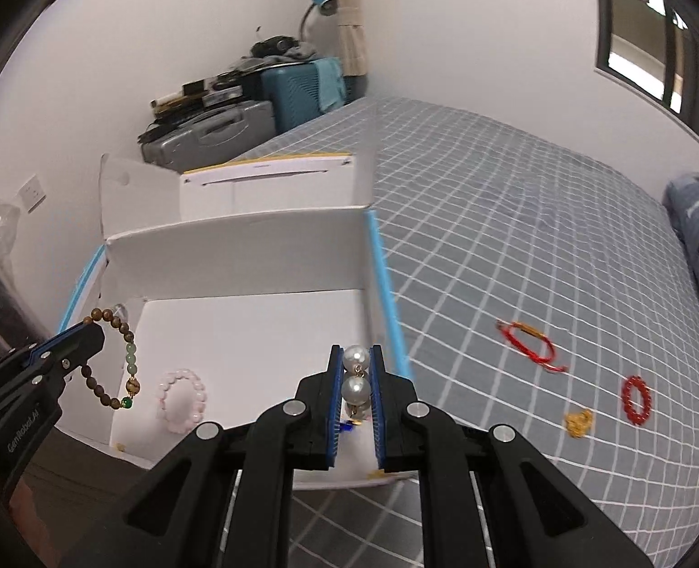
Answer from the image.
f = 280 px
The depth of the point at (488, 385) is 25.5 centimeters.
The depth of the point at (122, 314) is 27.8 centimeters.
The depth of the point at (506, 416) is 22.8 centimeters.
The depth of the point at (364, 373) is 11.2 centimeters.
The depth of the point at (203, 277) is 31.2 centimeters.
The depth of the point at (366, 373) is 11.2 centimeters.
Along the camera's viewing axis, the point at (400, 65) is 91.3 centimeters out.
